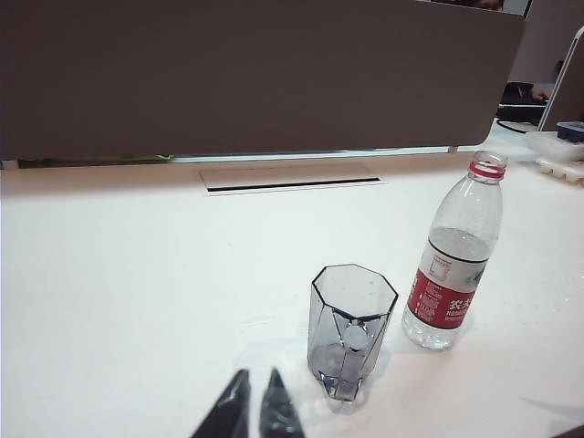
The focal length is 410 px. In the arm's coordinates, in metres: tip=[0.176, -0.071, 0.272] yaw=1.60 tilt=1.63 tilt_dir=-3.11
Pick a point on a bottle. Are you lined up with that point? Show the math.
Bottle: at (463, 236)
Where the gripper would land if lowered vertically: below the image
Offset right in the image ~ 0.180 m
Offset up in the image ~ 0.298 m
Image right, in the arm's axes = (cos(yaw), sin(yaw)) = (cos(1.60), sin(1.60)) = (-0.029, 1.000)
Image up, in the arm's axes = (-sin(yaw), cos(yaw)) = (-1.000, -0.029)
Move = offset right * image right + offset up * image up = 0.180 * (-0.029, 1.000) + 0.298 * (-1.000, -0.029) = (-0.303, 0.171) m
Goal = tip + move = (0.176, -0.071) + (-0.303, 0.171) = (-0.127, 0.100) m
Length of the move = sqrt((-0.303)**2 + 0.171**2) = 0.348 m
Lined up (within 0.02 m)? 0.348 >= 0.02, so no
